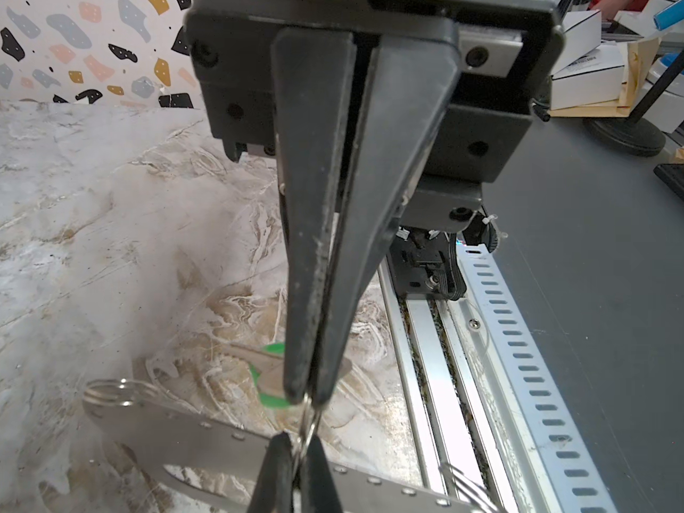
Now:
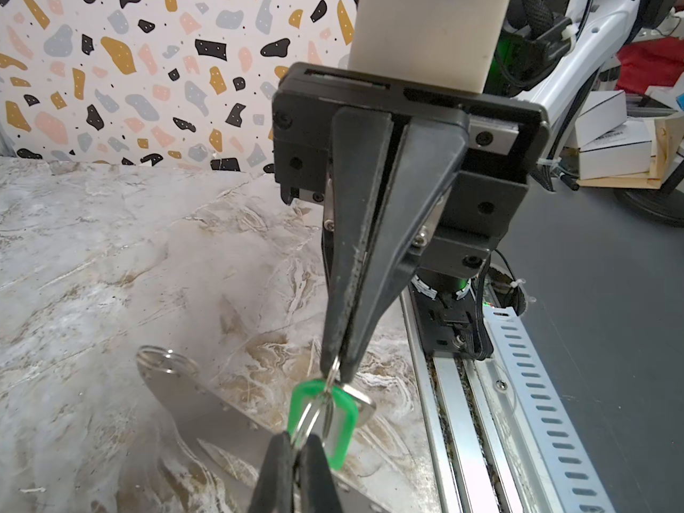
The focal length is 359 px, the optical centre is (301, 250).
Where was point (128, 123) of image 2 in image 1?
[54, 51]
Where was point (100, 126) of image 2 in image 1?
[20, 56]
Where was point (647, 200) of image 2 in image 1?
[615, 129]
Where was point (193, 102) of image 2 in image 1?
[130, 24]
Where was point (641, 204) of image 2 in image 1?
[609, 134]
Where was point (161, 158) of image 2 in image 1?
[99, 95]
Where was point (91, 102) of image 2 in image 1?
[3, 24]
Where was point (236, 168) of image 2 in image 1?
[188, 104]
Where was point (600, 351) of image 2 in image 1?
[569, 284]
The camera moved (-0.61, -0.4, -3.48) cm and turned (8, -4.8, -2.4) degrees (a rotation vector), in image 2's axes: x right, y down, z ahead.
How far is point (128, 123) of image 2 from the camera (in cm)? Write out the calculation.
Match in image 1: (54, 51)
Lens distortion: small, but non-square pixels can throw off triangulation
Depth: about 67.7 cm
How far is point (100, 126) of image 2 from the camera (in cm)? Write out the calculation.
Match in image 1: (20, 56)
Lens distortion: small, but non-square pixels can throw off triangulation
Depth: about 68.1 cm
